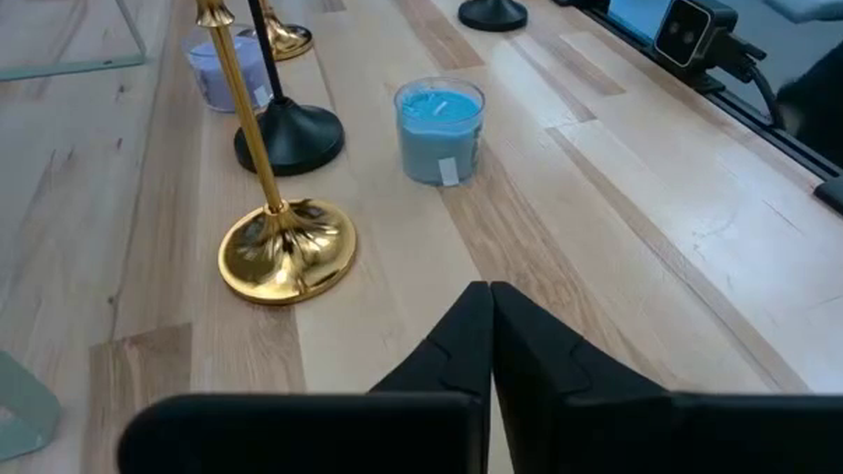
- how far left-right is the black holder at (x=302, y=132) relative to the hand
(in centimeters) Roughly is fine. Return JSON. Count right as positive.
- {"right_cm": -10}
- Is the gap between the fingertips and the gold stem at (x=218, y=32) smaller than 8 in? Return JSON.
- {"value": true}
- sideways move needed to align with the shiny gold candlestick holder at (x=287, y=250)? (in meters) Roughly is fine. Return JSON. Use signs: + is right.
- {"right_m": -0.09}
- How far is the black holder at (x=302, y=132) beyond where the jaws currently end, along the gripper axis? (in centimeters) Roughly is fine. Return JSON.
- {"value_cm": 19}
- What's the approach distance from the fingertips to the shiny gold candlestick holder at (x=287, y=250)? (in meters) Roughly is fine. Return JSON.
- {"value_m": 0.11}
